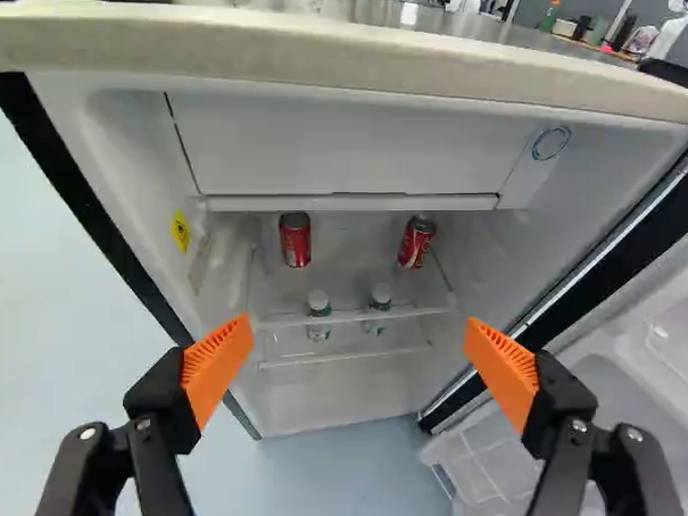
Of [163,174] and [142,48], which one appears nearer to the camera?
[142,48]

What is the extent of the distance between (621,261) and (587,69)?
0.628 ft

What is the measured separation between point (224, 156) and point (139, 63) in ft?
0.378

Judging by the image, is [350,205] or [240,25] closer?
[240,25]

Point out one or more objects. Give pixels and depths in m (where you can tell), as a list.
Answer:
- red can [293, 240]: 0.491 m
- clear bottle [320, 310]

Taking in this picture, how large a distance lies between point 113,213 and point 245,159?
106mm

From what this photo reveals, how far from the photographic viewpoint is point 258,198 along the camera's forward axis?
0.288m

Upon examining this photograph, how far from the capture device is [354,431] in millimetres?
685

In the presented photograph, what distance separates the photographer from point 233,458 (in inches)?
24.63

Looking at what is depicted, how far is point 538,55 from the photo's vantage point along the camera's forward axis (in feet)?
0.505

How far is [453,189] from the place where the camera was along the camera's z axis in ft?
0.996

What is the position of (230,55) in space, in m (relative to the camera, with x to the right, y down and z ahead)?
(-0.053, -0.094, 0.130)

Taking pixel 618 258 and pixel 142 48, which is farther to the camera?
pixel 618 258

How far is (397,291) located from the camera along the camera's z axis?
719 millimetres

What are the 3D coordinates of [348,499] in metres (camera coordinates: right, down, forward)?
(0.010, 0.539, 0.588)

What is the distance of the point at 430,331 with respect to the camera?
0.627 metres

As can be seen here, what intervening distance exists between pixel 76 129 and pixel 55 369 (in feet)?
2.963

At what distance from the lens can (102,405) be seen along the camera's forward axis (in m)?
0.678
